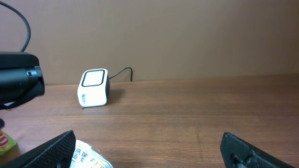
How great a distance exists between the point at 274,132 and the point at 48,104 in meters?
0.656

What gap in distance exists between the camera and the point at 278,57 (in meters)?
0.551

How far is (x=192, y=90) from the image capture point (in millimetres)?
528

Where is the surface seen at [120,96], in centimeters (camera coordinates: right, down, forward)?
(-9.8, 4.7, 53.4)

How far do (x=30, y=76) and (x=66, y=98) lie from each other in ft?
1.232

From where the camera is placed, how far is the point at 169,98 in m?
0.496

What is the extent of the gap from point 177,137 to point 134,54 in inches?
14.44

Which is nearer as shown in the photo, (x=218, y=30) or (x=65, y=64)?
(x=218, y=30)

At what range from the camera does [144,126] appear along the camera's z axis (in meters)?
0.385

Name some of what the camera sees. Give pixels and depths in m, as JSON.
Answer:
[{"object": "white barcode scanner", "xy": [94, 87], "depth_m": 0.475}]

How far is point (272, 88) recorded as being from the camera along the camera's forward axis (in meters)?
0.494

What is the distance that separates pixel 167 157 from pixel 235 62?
0.463m

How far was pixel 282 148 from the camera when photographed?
0.291 metres

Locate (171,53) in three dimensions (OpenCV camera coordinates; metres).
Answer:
(0.088, -0.115, 0.579)

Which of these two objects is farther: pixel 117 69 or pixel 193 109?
pixel 117 69

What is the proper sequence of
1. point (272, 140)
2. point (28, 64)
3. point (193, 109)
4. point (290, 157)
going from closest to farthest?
point (28, 64), point (290, 157), point (272, 140), point (193, 109)

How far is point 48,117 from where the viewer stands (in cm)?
45.2

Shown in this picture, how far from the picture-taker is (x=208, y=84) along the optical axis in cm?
55.7
